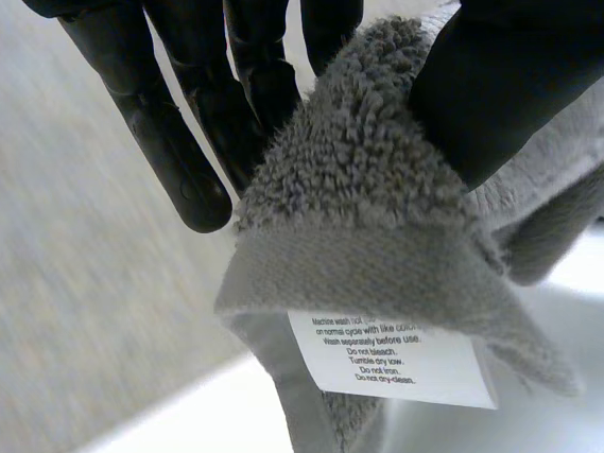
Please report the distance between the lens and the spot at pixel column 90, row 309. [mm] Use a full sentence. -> In camera coordinates, the spot at pixel column 90, row 309 has a depth of 575 mm.
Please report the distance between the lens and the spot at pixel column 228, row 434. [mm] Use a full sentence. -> In camera coordinates, the spot at pixel column 228, row 434 has a depth of 502 mm.
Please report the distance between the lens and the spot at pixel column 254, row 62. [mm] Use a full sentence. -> In camera coordinates, the spot at pixel column 254, row 62 has a depth of 144 mm.
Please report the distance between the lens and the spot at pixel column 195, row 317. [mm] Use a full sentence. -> In camera coordinates, the spot at pixel column 195, row 317 has a depth of 632 mm.
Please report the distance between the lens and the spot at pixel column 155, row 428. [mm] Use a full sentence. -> In camera coordinates, the spot at pixel column 155, row 428 has a depth of 562 mm.
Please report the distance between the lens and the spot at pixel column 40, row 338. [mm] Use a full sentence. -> In camera coordinates, the spot at pixel column 40, row 338 has a depth of 551 mm.
